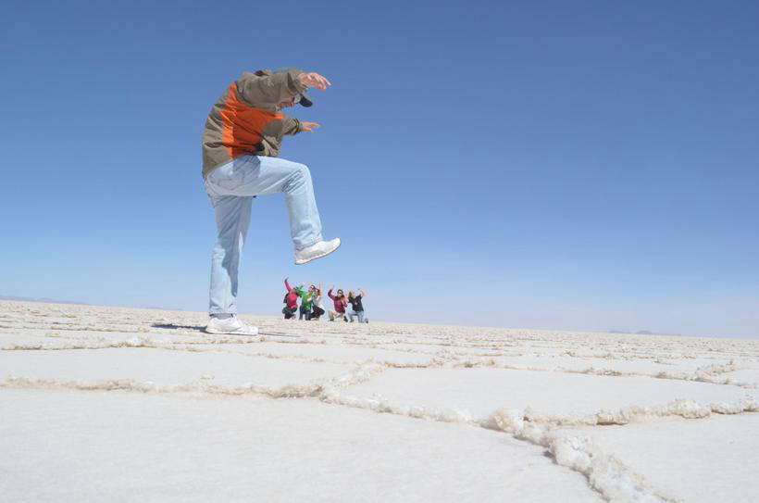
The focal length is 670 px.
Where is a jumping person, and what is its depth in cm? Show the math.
Pixel: (256, 175)
Edges: (236, 333), (269, 71)
Size in the image = sqrt((269 - 236)^2 + (333 - 71)^2) = 264 px
Real size: about 145.7 cm
Depth = focal length * real size / size in the image = 670 * 145.7 / 264 = 369.8 cm
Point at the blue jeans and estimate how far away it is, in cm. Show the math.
Pixel: (237, 215)
Edges: (209, 311), (285, 161)
Size in the image = sqrt((285 - 209)^2 + (311 - 161)^2) = 168 px
Real size: about 93.6 cm
Depth = focal length * real size / size in the image = 670 * 93.6 / 168 = 373.3 cm
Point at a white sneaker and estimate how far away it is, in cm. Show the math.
Pixel: (230, 326)
Edges: (205, 325), (257, 330)
Size in the image = sqrt((257 - 205)^2 + (330 - 325)^2) = 52 px
Real size: about 29.6 cm
Depth = focal length * real size / size in the image = 670 * 29.6 / 52 = 381.4 cm
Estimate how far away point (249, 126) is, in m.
3.717
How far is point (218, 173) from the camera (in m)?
3.661
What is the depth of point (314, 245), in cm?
362.1
